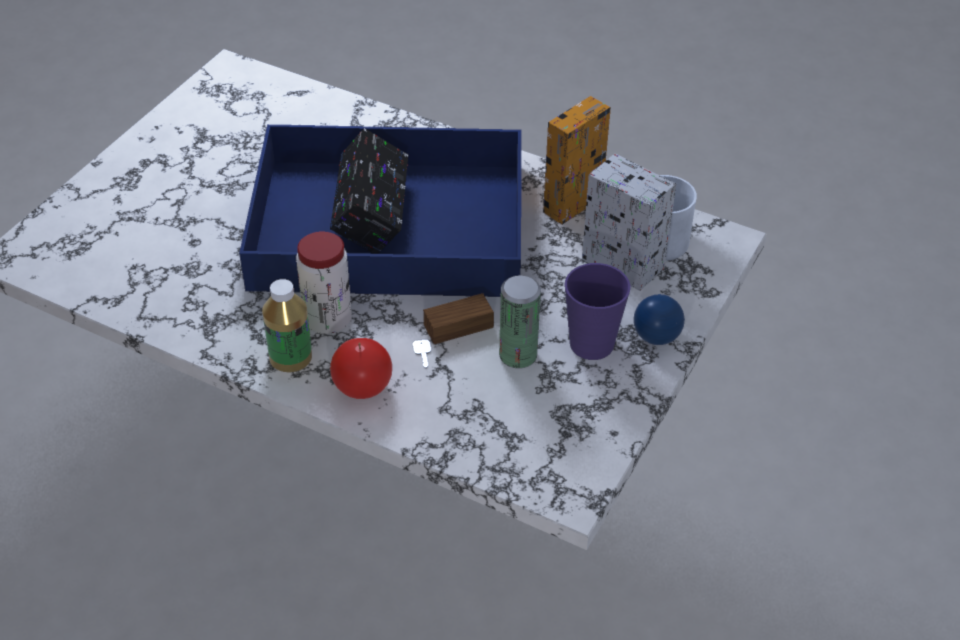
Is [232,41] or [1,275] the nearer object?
[1,275]

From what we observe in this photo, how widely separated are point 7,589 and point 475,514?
0.88m

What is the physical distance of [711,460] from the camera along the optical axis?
107.11 inches

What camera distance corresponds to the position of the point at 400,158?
2.10 m

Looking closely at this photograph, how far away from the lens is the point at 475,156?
7.123 ft

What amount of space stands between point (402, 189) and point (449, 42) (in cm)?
177.6

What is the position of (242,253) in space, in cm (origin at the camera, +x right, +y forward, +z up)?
(-33.7, 193.1, 9.4)

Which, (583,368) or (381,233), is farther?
(381,233)

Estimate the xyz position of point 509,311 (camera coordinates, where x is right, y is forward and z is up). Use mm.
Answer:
(39, 1803, 11)

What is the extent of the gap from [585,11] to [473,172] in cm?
182.7

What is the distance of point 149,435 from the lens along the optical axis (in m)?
2.75

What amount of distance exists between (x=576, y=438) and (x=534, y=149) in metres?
1.72

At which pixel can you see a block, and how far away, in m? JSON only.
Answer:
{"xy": [458, 318], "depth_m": 1.903}

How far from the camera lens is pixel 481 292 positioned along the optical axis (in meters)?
1.98

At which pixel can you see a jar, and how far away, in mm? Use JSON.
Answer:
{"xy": [324, 281], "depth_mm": 1845}

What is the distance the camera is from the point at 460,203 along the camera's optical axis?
2122 mm

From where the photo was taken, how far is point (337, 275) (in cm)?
184.9

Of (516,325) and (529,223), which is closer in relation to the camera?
(516,325)

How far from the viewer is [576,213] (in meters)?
2.10
